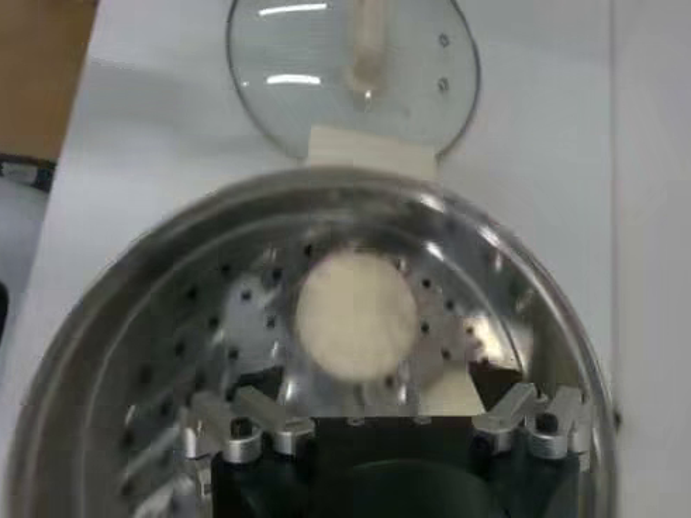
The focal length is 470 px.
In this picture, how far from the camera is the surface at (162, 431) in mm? 273
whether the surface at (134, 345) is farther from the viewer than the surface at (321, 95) No.
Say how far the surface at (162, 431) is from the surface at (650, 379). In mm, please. 491
